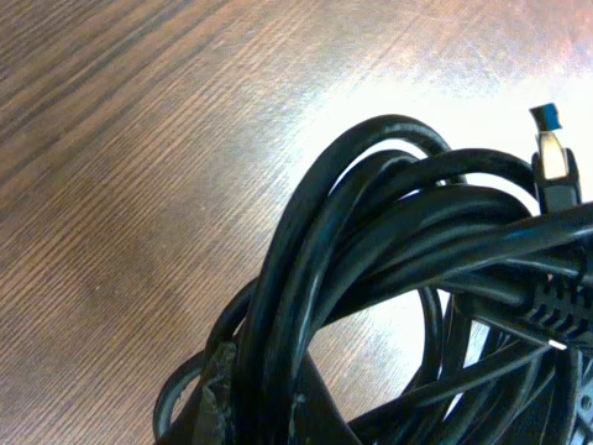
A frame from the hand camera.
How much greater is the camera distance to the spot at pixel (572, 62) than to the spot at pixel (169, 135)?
About 15 centimeters.
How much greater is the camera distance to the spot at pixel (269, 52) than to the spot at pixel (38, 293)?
About 5 centimeters.
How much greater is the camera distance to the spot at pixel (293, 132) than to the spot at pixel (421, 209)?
About 11 centimeters.
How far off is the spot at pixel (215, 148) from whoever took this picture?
Looks like 19 centimeters.
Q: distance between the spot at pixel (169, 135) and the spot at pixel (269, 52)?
About 7 centimeters.
